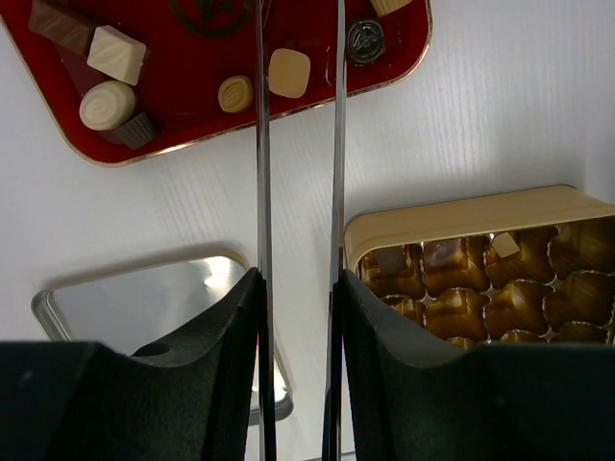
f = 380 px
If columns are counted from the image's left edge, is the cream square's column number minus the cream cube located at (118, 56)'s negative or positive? positive
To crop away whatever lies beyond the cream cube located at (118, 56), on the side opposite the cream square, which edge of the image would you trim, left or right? left
